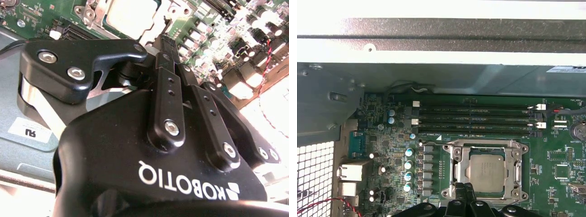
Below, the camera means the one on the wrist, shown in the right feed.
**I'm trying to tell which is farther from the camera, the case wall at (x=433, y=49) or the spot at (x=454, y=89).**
Looks like the spot at (x=454, y=89).

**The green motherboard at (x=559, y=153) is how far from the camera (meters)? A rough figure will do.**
Close to 0.21 m.

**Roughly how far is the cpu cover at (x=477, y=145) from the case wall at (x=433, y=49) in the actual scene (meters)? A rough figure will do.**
roughly 0.16 m

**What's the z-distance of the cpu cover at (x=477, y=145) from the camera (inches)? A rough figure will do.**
That's 8 in.

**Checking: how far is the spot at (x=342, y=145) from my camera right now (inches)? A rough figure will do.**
About 8 in from the camera.

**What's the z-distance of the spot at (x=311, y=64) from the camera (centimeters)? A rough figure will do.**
Looks like 11 cm.

